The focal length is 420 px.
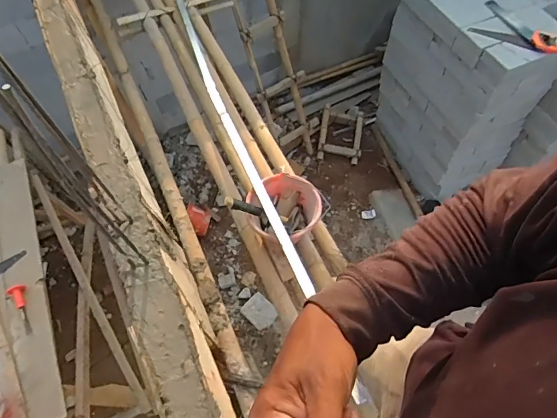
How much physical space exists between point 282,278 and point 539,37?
197.7 cm

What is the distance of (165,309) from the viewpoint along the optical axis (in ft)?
2.732

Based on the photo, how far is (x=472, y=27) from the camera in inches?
97.04

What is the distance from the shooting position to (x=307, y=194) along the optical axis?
4.821 ft

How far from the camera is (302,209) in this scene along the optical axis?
4.950 feet

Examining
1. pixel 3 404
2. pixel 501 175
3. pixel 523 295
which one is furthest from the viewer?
pixel 3 404

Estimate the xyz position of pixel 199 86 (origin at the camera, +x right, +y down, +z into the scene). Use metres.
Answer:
(-0.348, -0.544, 1.867)

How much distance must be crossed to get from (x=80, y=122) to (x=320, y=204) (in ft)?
2.446

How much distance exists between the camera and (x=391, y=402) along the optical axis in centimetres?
61.3

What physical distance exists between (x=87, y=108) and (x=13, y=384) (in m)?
1.382

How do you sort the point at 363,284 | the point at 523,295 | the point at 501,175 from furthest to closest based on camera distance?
the point at 501,175 → the point at 363,284 → the point at 523,295

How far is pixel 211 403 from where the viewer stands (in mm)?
752

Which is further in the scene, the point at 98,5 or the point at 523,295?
the point at 98,5

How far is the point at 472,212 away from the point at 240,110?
1565 millimetres

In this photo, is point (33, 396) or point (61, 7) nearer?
point (61, 7)

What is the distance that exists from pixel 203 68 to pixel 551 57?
1.924 m

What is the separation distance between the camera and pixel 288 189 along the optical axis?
1.450 metres

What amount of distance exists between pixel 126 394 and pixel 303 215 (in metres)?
1.561

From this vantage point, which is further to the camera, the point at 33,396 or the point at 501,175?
the point at 33,396

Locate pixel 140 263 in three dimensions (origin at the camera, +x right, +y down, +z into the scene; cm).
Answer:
(-28.7, 11.4, 88.1)

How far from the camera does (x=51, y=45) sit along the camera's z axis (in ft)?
4.067

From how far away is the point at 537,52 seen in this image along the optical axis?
2.302 m

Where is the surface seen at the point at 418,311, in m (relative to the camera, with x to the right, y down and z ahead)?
(0.120, 0.088, 0.362)
